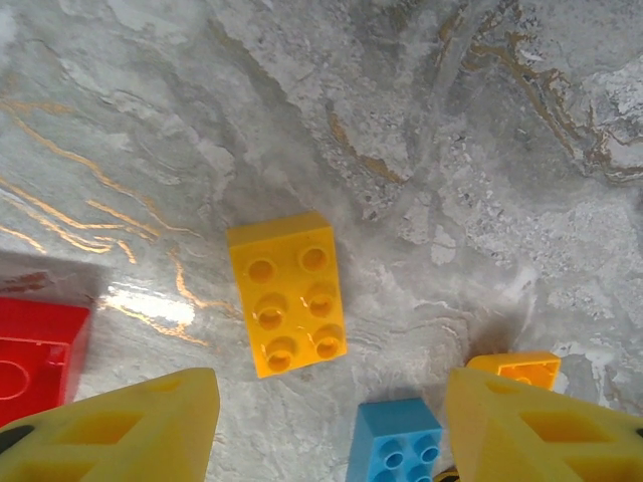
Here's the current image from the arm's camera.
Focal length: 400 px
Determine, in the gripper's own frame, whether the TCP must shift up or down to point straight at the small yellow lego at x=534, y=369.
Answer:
down
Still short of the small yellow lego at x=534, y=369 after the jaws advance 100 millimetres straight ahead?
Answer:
no
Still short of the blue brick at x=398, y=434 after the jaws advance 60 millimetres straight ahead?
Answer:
no
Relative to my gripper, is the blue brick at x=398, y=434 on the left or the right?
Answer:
right
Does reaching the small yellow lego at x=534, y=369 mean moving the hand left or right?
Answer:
right
